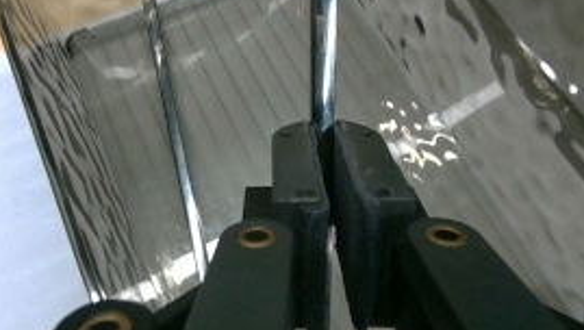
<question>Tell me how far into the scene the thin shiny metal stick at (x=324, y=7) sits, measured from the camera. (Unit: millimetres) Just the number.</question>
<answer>89</answer>
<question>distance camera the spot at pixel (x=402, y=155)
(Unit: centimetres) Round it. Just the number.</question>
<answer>22</answer>
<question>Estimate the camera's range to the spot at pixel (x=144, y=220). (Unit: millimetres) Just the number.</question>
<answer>208</answer>
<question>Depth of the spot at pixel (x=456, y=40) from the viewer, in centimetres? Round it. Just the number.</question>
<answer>18</answer>
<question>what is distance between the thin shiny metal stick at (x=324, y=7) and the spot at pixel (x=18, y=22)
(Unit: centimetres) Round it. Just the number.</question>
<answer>14</answer>
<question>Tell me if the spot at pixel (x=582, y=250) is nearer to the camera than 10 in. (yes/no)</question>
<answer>yes</answer>
